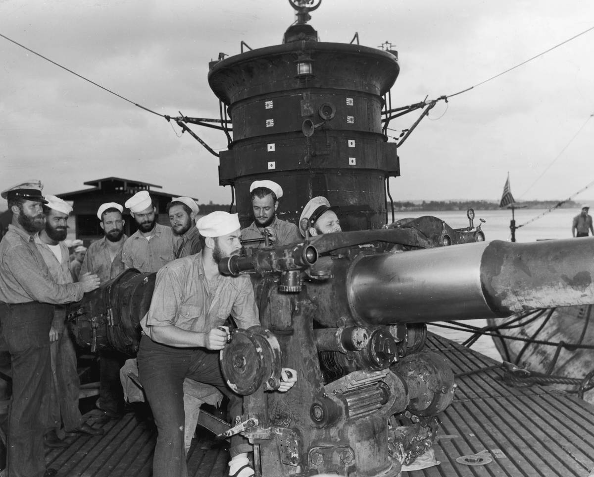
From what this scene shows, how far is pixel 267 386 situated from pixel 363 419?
21.0 inches

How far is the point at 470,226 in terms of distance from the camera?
4.14 meters

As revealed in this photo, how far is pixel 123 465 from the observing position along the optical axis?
13.5ft

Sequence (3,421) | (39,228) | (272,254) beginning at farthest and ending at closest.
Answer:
(3,421) → (39,228) → (272,254)

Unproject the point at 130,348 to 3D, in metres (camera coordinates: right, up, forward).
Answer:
(-1.18, -0.78, 4.39)

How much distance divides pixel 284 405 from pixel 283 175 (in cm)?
553

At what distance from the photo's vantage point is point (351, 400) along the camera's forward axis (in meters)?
3.00

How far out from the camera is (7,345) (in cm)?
384

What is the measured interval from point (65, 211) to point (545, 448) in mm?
3958

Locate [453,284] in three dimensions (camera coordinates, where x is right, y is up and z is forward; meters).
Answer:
(0.64, -0.19, 2.54)

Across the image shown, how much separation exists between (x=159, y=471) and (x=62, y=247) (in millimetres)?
2589

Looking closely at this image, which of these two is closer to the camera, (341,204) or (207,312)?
(207,312)

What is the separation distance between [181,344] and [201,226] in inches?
24.0

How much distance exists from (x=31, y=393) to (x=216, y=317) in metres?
1.33

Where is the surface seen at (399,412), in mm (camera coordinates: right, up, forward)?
(565, -955, 3404)

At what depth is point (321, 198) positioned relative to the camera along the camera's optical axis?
15.3ft

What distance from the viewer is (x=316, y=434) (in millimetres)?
2990

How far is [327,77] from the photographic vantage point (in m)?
8.36

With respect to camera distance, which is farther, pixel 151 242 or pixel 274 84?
pixel 274 84

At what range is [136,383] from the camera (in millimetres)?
4043

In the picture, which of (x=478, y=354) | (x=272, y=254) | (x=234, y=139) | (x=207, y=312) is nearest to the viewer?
(x=272, y=254)

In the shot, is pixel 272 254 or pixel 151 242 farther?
pixel 151 242

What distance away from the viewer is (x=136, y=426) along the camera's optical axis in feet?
16.1
